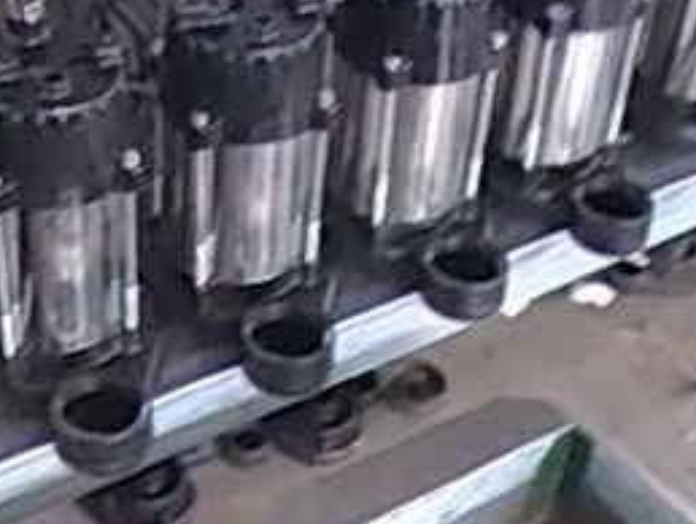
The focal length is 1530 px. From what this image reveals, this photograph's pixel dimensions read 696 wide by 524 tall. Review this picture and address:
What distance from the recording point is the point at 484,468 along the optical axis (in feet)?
2.896

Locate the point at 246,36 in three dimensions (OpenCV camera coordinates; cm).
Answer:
(-5.5, -12.1, 83.2)

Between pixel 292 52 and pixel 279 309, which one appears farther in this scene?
pixel 279 309

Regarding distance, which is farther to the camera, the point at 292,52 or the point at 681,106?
the point at 681,106

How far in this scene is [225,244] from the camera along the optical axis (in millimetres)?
904

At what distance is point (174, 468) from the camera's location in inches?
70.47

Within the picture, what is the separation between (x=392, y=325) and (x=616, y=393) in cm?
104.6

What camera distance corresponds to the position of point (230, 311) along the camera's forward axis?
3.030 feet

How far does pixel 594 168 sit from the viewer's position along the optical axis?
1.041 meters

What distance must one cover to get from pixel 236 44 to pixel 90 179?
115 millimetres

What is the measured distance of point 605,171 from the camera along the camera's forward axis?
1.042 m

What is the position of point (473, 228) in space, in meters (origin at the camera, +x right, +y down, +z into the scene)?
(0.080, -0.021, 0.975)

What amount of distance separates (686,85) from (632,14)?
153 millimetres

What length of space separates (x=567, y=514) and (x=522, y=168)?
232 millimetres

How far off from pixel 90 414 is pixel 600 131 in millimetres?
403

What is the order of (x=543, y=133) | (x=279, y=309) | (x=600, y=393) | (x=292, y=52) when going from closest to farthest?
(x=292, y=52)
(x=279, y=309)
(x=543, y=133)
(x=600, y=393)

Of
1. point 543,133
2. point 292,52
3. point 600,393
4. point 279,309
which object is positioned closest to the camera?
point 292,52

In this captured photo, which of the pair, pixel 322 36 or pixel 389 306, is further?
pixel 389 306

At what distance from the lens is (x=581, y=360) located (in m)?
1.998

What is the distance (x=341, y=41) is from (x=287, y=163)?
81 millimetres

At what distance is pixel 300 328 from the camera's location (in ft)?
2.940

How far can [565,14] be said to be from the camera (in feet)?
3.119

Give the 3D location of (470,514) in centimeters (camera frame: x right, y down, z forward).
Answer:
(7.3, 14.9, 89.9)
